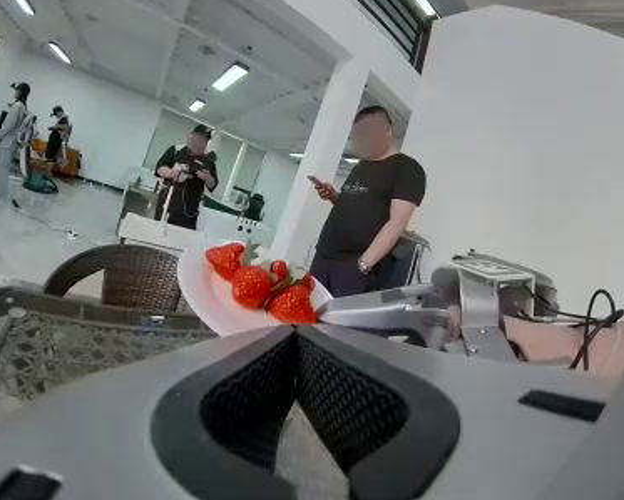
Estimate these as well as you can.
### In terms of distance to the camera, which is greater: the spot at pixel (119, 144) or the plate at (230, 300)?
the spot at pixel (119, 144)

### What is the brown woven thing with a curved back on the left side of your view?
It's a wicker-style chair.

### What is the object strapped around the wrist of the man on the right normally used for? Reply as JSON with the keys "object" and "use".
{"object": "wristwatch", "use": "telling the time"}

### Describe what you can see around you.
I'm in a bright indoor space with white walls and ceiling lights, and my dark gripper fingers are in the foreground. Ahead of me is a white plate of red strawberries, with another grey mechanical arm beside it and a woven chair to the left. Several people are standing further back, and two of them are looking at handheld devices.

